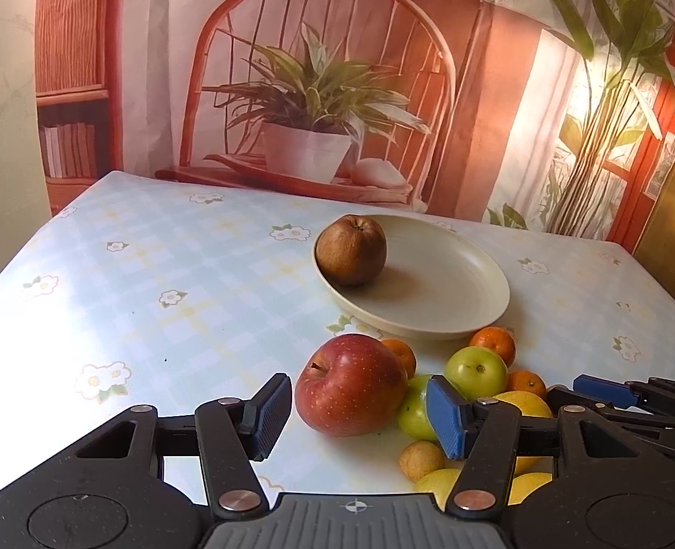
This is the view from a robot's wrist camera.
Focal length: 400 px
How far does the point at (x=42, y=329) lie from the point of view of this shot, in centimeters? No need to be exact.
27 centimeters
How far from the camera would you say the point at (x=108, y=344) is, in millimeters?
273 millimeters
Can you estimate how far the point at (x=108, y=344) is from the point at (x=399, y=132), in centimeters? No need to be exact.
49 centimeters
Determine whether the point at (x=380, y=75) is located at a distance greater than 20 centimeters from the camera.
yep
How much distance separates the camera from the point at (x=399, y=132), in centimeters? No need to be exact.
58 centimeters
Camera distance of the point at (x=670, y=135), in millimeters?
537 millimeters
